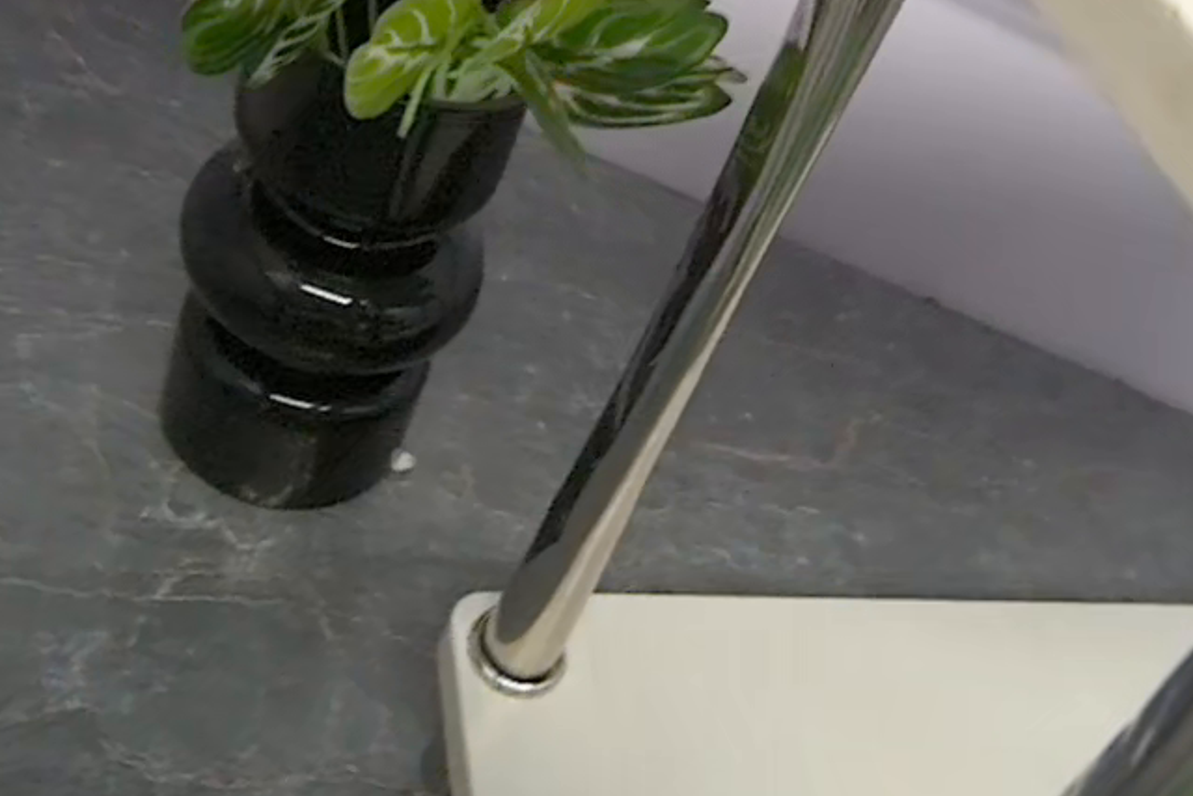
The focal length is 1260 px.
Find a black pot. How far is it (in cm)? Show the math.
Position in the image: (323, 215)
Edges: (183, 252), (464, 322)
Size in pixels = sqrt((464 - 183)^2 + (322 - 252)^2) = 290 px
True size: about 9.3 cm
Distance from the camera = focal length * true size / size in pixels = 1260 * 9.3 / 290 = 40.4 cm
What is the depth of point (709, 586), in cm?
52.7
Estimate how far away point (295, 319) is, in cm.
41.3
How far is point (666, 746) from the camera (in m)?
0.384
